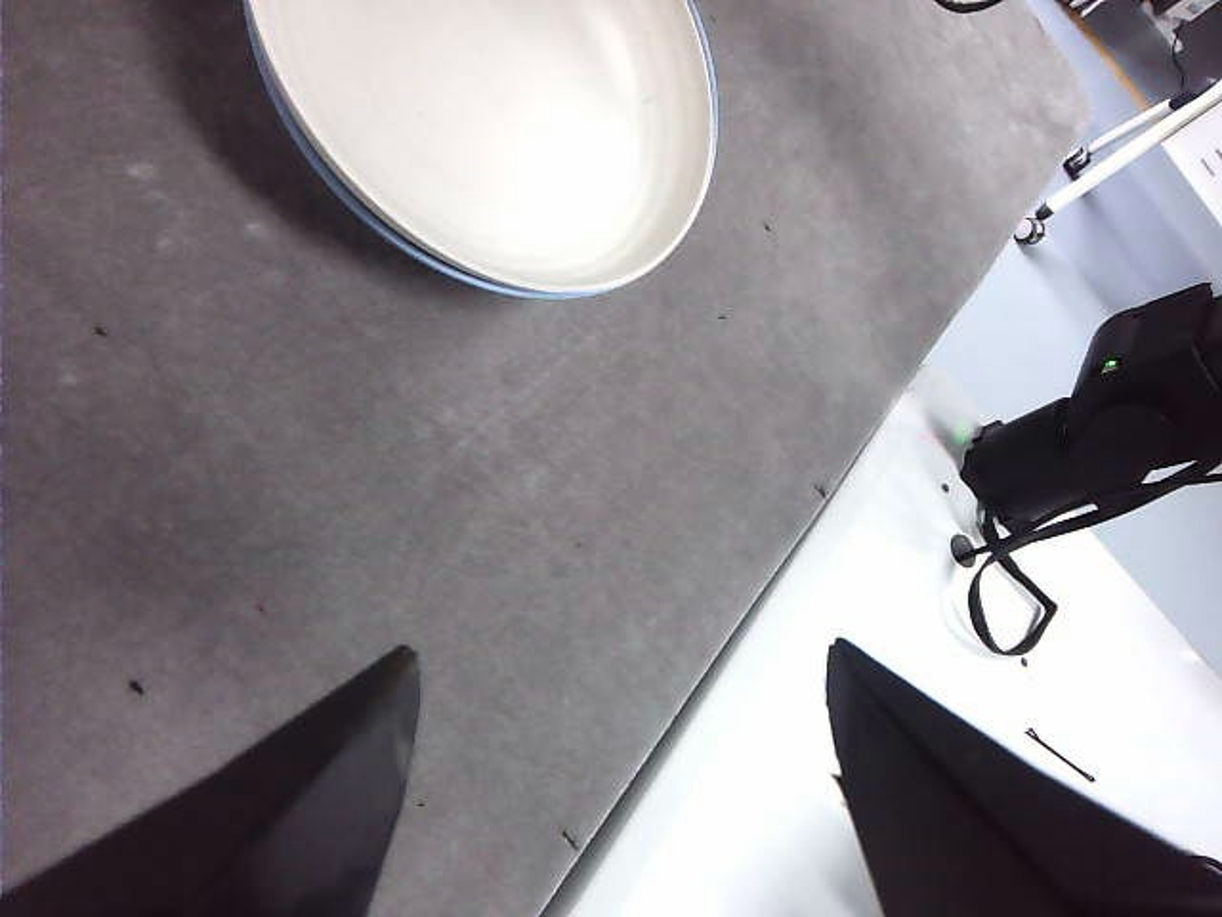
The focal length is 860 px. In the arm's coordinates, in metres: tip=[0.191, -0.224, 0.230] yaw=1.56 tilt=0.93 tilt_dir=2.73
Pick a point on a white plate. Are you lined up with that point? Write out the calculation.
White plate: at (497, 113)
Spot straight below the gripper: (340, 808)
Error right in the picture ≈ 0.021 m
Error up in the picture ≈ 0.295 m
Picture right, in the arm's axes = (cos(yaw), sin(yaw)) = (cos(1.56), sin(1.56)) = (0.011, 1.000)
Picture up, in the arm's axes = (-sin(yaw), cos(yaw)) = (-1.000, 0.011)
Move = error right × picture right + error up × picture up = 0.021 × (0.011, 1.000) + 0.295 × (-1.000, 0.011) = (-0.295, 0.024) m
Target = tip + move = (0.191, -0.224) + (-0.295, 0.024) = (-0.104, -0.200) m
Distance to move = √((-0.295)² + 0.024²) = 0.296 m
Lined up (within 0.02 m)? 0.296 ≥ 0.02, so no
